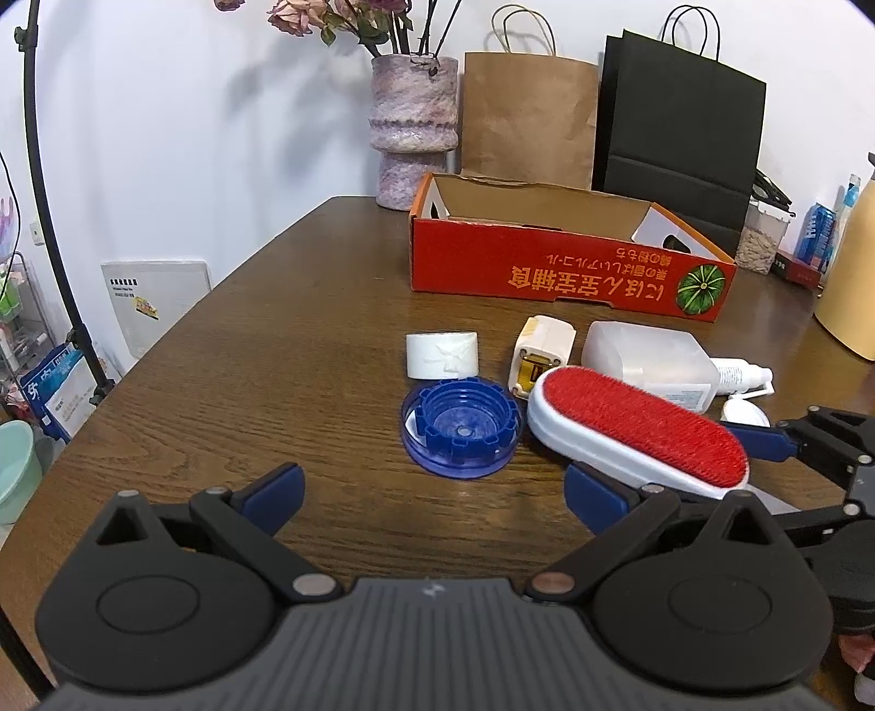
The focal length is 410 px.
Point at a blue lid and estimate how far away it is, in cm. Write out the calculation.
Position in the image: (460, 428)
Opposite edges: (401, 436), (521, 422)
Apparent size = √((521 − 401)² + (436 − 422)²) = 121 px
Real size ≈ 6.4 cm
Depth = focal length × real size ÷ apparent size = 410 × 6.4 ÷ 121 = 21.7 cm
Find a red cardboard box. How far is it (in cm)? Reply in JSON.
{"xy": [481, 235], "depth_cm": 32.5}
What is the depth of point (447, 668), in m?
0.042
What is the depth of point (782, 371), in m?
0.297
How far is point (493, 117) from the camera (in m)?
0.525
